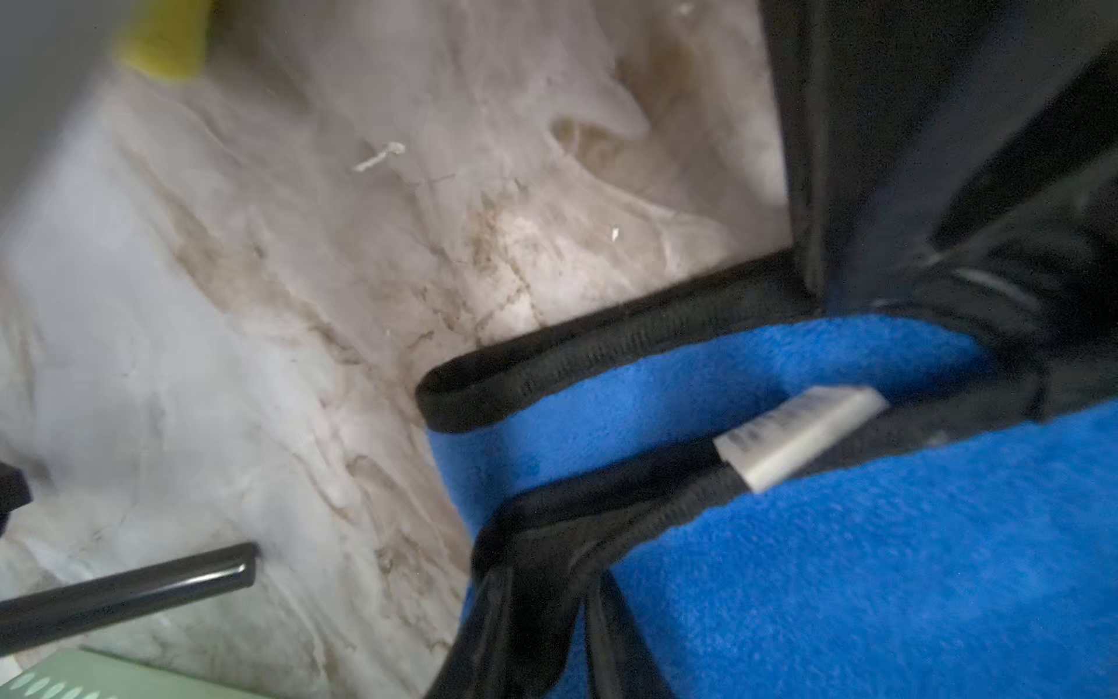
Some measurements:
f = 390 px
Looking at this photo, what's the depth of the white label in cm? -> 8.1 centimeters.
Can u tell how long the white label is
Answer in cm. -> 3.1 centimeters.
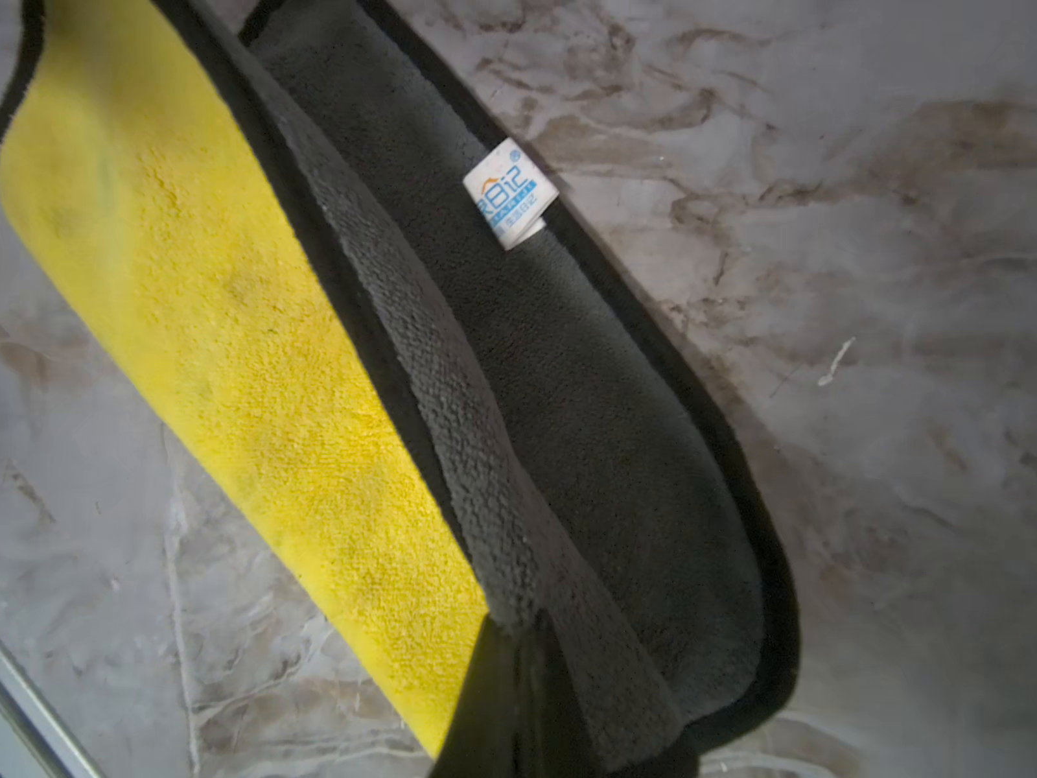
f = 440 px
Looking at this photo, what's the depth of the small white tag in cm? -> 15.1 centimeters.
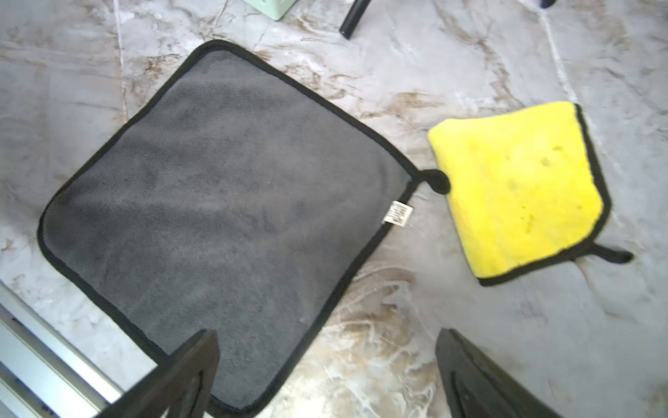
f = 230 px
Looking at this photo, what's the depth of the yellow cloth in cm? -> 23.3 centimeters.
